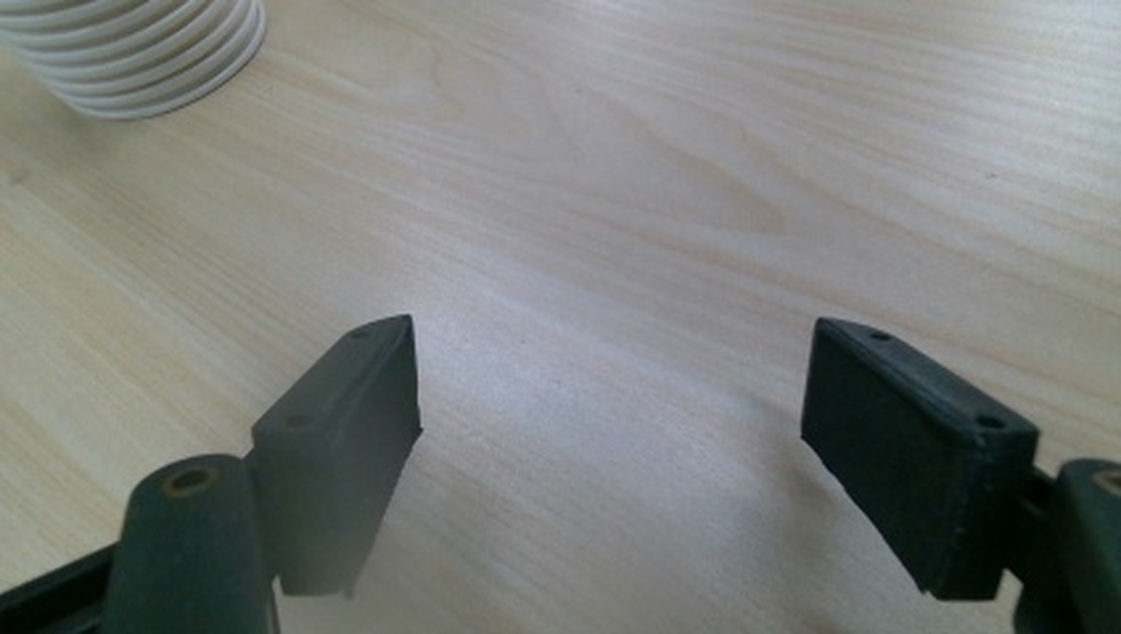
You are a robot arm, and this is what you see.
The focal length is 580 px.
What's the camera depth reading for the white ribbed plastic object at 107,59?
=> 16.3 cm
